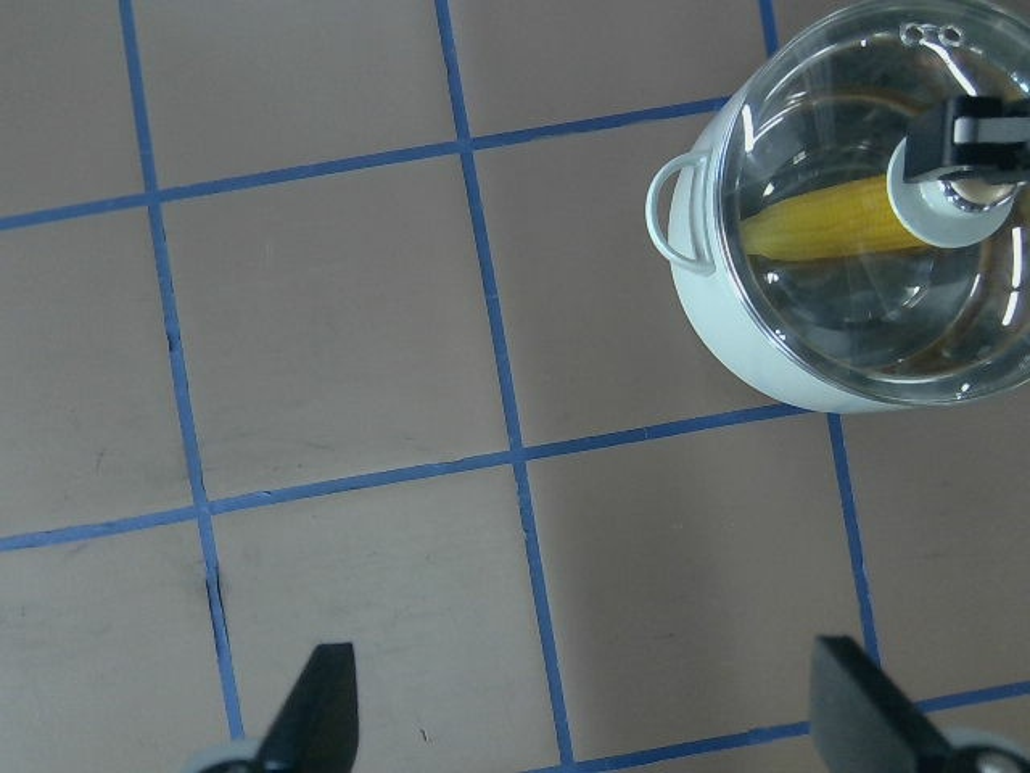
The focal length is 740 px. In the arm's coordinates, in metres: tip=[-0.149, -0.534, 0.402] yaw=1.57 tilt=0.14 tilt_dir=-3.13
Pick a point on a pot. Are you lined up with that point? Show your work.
Pot: pixel (773, 347)
Spot straight below the gripper: (537, 483)
Error right in the picture ≈ 0.135 m
Error up in the picture ≈ 0.089 m
Picture right, in the arm's axes = (cos(yaw), sin(yaw)) = (cos(1.57), sin(1.57)) = (0.001, 1.000)
Picture up, in the arm's axes = (-sin(yaw), cos(yaw)) = (-1.000, 0.001)
Move = error right · picture right + error up · picture up = 0.135 · (0.001, 1.000) + 0.089 · (-1.000, 0.001) = (-0.089, 0.135) m
New position = tip + move = (-0.149, -0.534) + (-0.089, 0.135) = (-0.238, -0.399) m
Length of the move = √((-0.089)² + 0.135²) = 0.162 m
Lined up (within 0.02 m)? 0.162 ≥ 0.02, so no
